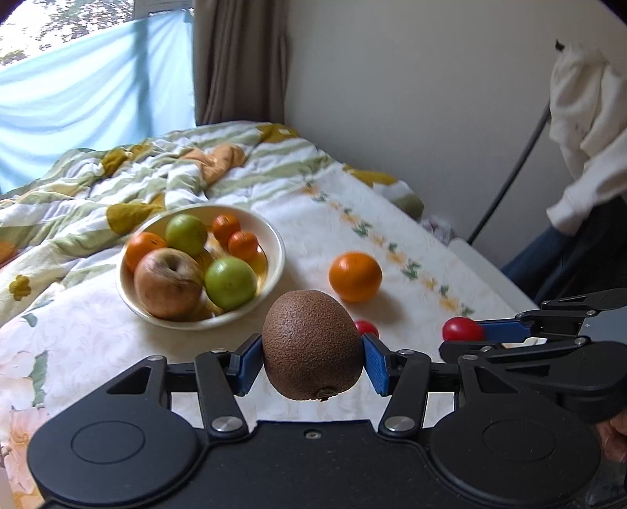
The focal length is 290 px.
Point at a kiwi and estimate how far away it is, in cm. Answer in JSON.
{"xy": [312, 342], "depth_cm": 12.5}
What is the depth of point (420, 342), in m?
0.301
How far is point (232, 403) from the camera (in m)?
0.071
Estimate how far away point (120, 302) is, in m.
0.283
